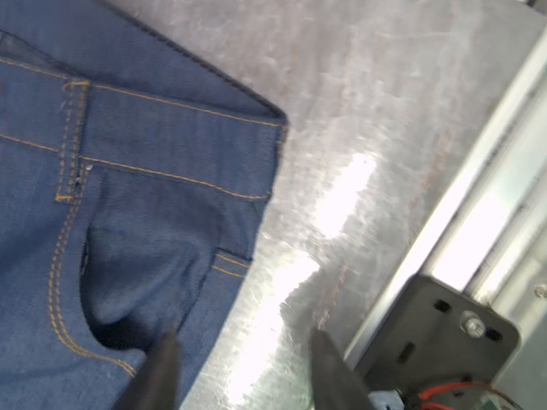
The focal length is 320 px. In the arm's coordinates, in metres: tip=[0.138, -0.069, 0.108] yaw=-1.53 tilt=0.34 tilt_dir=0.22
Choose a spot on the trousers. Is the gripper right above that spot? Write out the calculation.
Trousers: at (33, 169)
Spot straight below the gripper: (247, 238)
Gap right in the picture ≈ -0.116 m
Gap up in the picture ≈ 0.041 m
Picture right, in the arm's axes = (cos(yaw), sin(yaw)) = (cos(-1.53), sin(-1.53)) = (0.041, -0.999)
Picture up, in the arm's axes = (-sin(yaw), cos(yaw)) = (0.999, 0.041)
Move = gap right * picture right + gap up * picture up = -0.116 * (0.041, -0.999) + 0.041 * (0.999, 0.041) = (0.036, 0.118) m
Goal = tip + move = (0.138, -0.069) + (0.036, 0.118) = (0.174, 0.049) m
Distance to move = sqrt(0.036^2 + 0.118^2) = 0.123 m
Lined up (within 0.02 m)? 0.123 >= 0.02, so no
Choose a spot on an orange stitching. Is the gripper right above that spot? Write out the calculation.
Orange stitching: at (111, 89)
Spot straight below the gripper: (247, 238)
Gap right in the picture ≈ -0.074 m
Gap up in the picture ≈ 0.081 m
Picture right, in the arm's axes = (cos(yaw), sin(yaw)) = (cos(-1.53), sin(-1.53)) = (0.041, -0.999)
Picture up, in the arm's axes = (-sin(yaw), cos(yaw)) = (0.999, 0.041)
Move = gap right * picture right + gap up * picture up = -0.074 * (0.041, -0.999) + 0.081 * (0.999, 0.041) = (0.078, 0.077) m
Goal = tip + move = (0.138, -0.069) + (0.078, 0.077) = (0.216, 0.008) m
Distance to move = sqrt(0.078^2 + 0.077^2) = 0.110 m
Lined up (within 0.02 m)? 0.110 >= 0.02, so no
